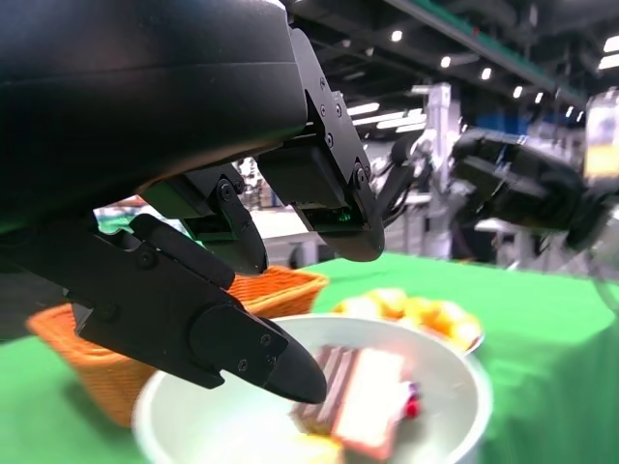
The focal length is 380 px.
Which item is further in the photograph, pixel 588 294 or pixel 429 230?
pixel 429 230

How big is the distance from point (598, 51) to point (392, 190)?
5937 millimetres

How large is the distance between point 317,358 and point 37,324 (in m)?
0.288

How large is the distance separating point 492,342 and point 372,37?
549.8 centimetres

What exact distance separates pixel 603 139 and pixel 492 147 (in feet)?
4.268

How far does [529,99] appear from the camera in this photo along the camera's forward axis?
6093 mm

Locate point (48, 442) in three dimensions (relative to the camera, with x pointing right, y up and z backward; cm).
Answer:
(-22.7, -17.8, -31.8)

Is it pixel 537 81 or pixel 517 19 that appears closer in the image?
pixel 517 19

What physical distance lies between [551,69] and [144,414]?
24.283ft

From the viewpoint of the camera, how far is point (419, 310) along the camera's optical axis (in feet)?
1.511

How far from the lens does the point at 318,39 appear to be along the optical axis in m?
5.003

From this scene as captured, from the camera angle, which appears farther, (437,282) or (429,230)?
(429,230)

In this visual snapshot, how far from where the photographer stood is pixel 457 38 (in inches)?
198.84

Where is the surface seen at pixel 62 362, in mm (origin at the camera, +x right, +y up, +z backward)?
(-309, -159, -456)

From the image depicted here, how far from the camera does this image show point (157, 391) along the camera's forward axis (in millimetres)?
225

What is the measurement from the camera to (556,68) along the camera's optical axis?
5.915 m

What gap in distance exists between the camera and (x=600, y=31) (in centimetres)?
522.2

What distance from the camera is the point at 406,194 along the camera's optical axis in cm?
216.3

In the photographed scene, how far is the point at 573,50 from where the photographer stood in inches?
229.38

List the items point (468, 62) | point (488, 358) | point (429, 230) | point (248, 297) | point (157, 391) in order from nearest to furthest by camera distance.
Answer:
point (157, 391), point (488, 358), point (248, 297), point (429, 230), point (468, 62)

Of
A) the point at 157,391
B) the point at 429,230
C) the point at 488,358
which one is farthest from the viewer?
the point at 429,230

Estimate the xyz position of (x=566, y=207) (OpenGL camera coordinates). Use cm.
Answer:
(24.2, 2.4, -36.2)

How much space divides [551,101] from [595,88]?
2.007 ft
